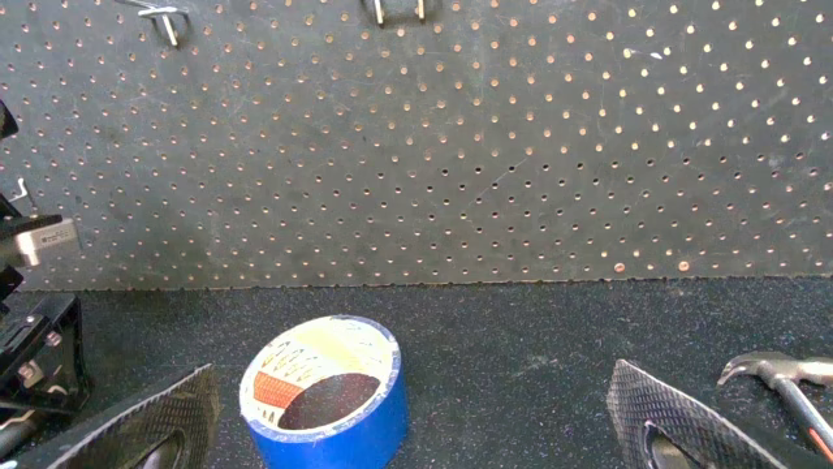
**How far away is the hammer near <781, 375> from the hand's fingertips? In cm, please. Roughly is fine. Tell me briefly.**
27 centimetres, roughly.

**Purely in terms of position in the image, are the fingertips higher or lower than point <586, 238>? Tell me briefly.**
The fingertips are lower in the image.

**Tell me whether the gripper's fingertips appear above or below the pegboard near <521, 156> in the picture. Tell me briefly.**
The gripper's fingertips appear below the pegboard near <521, 156> in the picture.

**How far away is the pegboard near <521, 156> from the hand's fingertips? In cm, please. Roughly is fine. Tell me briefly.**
25 centimetres, roughly.

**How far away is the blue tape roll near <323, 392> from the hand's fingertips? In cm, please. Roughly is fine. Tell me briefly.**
21 centimetres, roughly.

